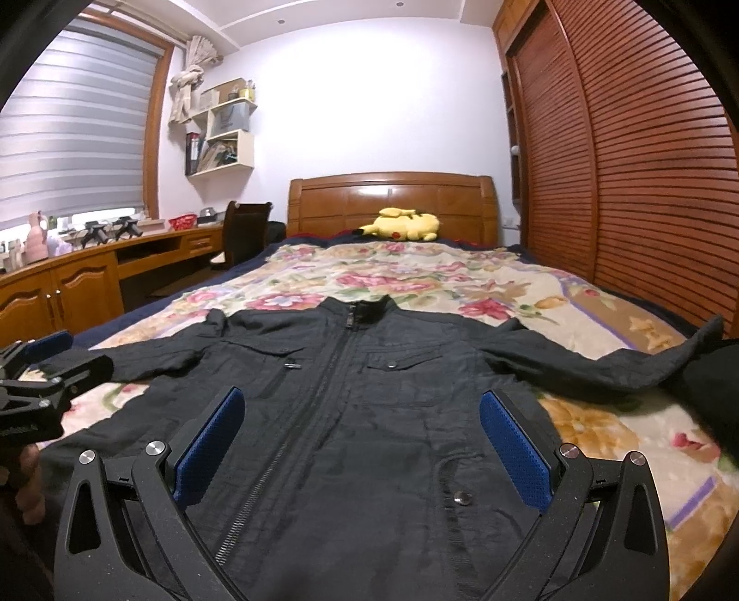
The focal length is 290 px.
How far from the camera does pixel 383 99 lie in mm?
1708

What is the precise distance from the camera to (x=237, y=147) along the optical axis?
5.745 ft

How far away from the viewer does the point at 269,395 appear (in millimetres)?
341

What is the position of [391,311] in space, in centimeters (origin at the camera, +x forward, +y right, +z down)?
(59.6, 6.3, 1.1)

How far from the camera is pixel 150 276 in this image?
1.285 m

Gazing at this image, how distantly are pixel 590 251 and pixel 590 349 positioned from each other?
67.3cm

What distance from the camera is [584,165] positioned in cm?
75.7

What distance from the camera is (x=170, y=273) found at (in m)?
1.444

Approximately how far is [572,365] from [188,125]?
2.735 metres

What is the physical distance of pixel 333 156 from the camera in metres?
1.895

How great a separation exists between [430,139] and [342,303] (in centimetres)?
174.5

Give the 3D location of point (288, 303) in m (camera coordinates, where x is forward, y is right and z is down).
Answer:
(0.745, -0.195, -0.008)

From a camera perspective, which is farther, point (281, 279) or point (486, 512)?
point (281, 279)

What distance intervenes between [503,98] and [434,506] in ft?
7.972

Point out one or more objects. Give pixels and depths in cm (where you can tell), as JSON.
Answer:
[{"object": "black jacket", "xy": [369, 415], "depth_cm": 30.0}, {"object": "floral bedspread", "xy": [439, 273]}]

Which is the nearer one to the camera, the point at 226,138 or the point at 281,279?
the point at 281,279

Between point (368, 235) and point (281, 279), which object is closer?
point (281, 279)

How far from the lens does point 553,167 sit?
1.038m
